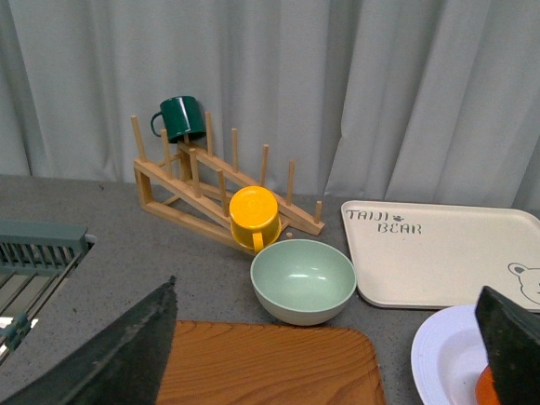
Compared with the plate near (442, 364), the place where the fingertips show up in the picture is higher.
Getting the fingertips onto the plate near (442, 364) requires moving 6.5 inches to the right, 10.8 inches down and 8.1 inches forward.
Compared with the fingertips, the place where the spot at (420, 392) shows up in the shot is lower.
